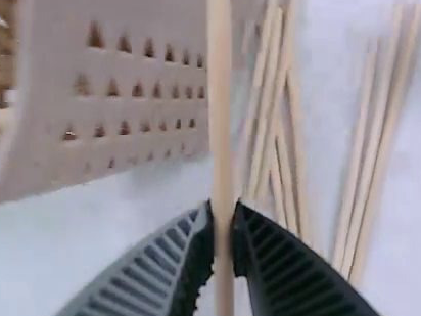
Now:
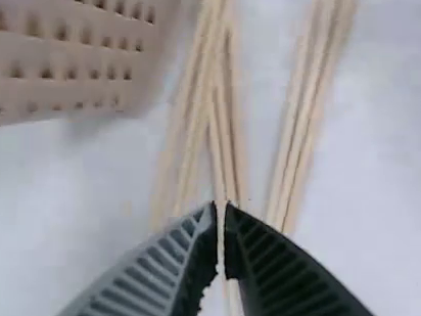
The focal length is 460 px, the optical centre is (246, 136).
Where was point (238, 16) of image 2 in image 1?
[300, 56]
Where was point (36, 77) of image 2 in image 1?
[116, 134]
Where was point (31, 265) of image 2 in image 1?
hidden
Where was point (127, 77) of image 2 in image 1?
[193, 124]
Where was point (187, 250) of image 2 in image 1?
on the gripper
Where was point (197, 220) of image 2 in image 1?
on the gripper
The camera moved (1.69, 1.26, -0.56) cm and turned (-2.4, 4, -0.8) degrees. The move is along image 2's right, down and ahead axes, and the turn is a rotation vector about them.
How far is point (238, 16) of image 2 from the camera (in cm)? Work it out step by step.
In image 1: (300, 56)
Lens distortion: small
Corrected for the turn = (300, 56) rotated by (2.4, -4, 0.8) degrees = (269, 37)
Parallax in x = 269 − 238 = 31 px
Pixels from centre = 269 − 246 = 23 px
Depth = (focal length × move right − pixels from centre × move ahead) / parallax = (460 × 1.69 − 23 × (-0.56)) / 31 = (777.4 − (-12.88)) / 31 = 790.28 / 31 = 25.5 cm
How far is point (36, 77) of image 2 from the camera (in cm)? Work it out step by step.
In image 1: (116, 134)
Lens distortion: small
Corrected for the turn = (116, 134) rotated by (2.4, -4, 0.8) degrees = (81, 112)
Parallax in x = 81 − 36 = 45 px
Pixels from centre = 81 − 246 = -165 px
Depth = (focal length × move right − pixels from centre × move ahead) / parallax = (460 × 1.69 − (-165) × (-0.56)) / 45 = (777.4 − 92.4) / 45 = 685 / 45 = 15.2 cm
